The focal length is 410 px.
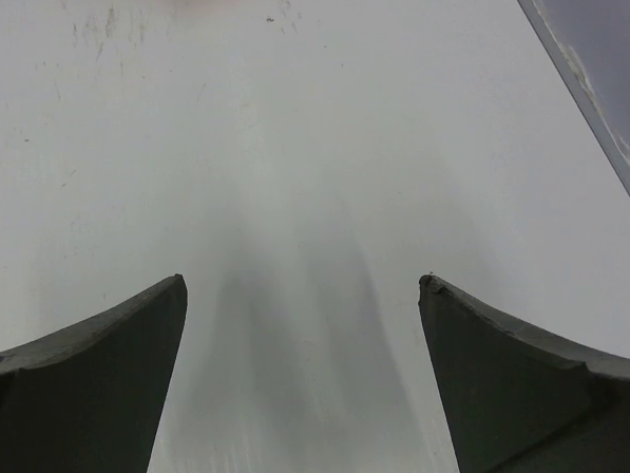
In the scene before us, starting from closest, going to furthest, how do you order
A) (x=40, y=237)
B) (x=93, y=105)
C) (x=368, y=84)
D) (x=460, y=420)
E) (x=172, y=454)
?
(x=460, y=420)
(x=172, y=454)
(x=40, y=237)
(x=93, y=105)
(x=368, y=84)

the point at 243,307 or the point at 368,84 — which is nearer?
the point at 243,307

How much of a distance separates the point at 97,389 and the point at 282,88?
0.192 m

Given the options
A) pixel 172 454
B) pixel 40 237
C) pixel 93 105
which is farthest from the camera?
pixel 93 105

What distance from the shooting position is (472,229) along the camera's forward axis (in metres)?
0.219

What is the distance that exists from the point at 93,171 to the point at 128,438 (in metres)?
0.144

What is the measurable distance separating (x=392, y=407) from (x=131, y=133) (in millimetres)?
184

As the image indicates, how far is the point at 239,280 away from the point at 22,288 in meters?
0.093

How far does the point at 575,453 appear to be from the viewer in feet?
0.221

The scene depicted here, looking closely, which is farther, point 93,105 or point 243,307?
point 93,105

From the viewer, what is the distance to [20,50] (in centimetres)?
21.9

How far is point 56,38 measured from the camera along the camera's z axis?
0.225 m

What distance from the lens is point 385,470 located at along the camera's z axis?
17.1 cm

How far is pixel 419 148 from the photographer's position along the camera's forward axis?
233mm

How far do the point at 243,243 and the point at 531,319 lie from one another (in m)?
0.147

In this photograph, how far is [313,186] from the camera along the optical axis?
214 mm

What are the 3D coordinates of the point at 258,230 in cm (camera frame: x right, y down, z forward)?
(-2.8, -0.3, 20.1)

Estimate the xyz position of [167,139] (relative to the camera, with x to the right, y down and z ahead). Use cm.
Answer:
(-7.7, -5.0, 21.2)

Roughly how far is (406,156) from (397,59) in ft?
0.231

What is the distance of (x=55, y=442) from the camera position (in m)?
0.070

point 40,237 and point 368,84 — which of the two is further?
point 368,84

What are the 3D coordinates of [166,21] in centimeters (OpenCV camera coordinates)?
(-8.8, -12.7, 24.0)

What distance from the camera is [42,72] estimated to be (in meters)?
0.216
